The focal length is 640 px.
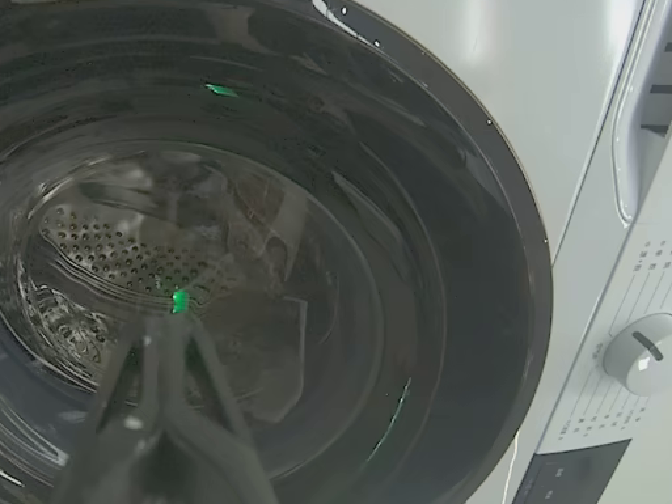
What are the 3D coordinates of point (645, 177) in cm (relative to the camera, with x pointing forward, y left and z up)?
(45.5, -18.7, 4.5)

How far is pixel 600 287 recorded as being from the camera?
0.491 metres

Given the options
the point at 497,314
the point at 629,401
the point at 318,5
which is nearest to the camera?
the point at 318,5

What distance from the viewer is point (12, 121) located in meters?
0.334

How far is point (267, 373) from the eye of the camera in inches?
19.92

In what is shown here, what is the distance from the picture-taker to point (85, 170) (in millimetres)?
415

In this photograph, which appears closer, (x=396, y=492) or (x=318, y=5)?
(x=318, y=5)

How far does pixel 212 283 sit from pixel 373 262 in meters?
0.127

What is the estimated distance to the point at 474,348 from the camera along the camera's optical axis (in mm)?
441

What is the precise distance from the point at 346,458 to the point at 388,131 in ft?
0.810

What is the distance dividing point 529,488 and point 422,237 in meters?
0.306

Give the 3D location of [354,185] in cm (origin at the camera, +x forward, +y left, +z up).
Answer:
(38.4, -0.9, 3.8)

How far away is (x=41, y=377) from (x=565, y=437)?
16.85 inches

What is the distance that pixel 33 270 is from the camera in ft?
1.486

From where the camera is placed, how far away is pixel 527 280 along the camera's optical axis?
16.48 inches

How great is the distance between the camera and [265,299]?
47.8 cm

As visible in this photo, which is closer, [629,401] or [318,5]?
[318,5]

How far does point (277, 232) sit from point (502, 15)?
0.178m

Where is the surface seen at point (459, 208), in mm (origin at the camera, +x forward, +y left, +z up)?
(390, -67, 24)

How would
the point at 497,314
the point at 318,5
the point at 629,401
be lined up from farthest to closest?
the point at 629,401 > the point at 497,314 > the point at 318,5

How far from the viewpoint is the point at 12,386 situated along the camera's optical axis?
1.524ft

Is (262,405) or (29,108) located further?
(262,405)

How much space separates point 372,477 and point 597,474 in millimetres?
238
